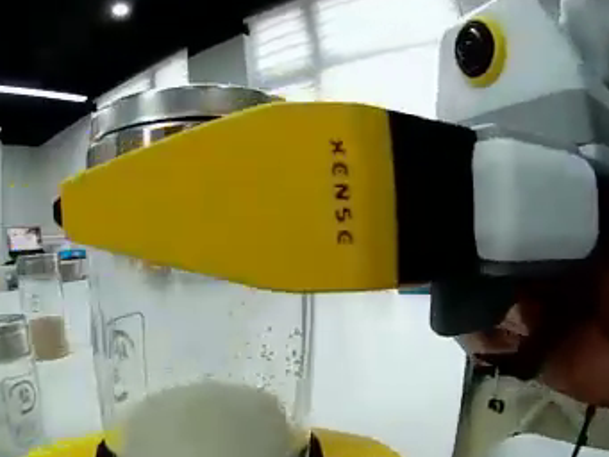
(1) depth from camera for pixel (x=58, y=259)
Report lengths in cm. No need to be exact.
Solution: 36 centimeters
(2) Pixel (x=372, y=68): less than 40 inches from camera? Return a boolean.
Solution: false
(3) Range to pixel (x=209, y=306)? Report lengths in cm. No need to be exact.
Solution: 7 centimeters
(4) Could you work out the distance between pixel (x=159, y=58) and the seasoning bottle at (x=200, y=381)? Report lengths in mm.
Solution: 3871 millimeters
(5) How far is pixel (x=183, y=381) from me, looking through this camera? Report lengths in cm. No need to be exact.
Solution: 7 centimeters
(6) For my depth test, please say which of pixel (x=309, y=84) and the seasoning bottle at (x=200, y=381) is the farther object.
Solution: pixel (x=309, y=84)
